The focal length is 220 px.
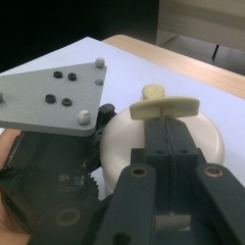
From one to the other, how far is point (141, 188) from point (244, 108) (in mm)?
308

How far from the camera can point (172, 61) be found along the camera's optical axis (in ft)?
1.55

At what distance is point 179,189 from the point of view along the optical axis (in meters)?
0.08

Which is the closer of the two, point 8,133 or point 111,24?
point 8,133

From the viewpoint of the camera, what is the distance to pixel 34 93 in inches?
3.96

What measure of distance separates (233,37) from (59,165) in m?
1.47

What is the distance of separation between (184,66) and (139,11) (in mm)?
821

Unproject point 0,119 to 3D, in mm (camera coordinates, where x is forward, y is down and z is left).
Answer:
(85, -1, 44)

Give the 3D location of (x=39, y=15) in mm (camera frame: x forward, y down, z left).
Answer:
(771, -362, 278)

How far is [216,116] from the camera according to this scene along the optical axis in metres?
0.30

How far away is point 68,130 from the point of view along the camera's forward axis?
9.0 centimetres

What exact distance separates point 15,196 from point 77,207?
0.251ft

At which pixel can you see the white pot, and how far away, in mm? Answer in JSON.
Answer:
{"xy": [121, 145], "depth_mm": 115}

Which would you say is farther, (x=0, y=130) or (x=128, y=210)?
(x=0, y=130)

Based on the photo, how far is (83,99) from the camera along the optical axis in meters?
0.10

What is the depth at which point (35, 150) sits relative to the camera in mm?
109

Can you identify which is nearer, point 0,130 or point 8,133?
point 8,133

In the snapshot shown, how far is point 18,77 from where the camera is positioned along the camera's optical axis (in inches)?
4.18
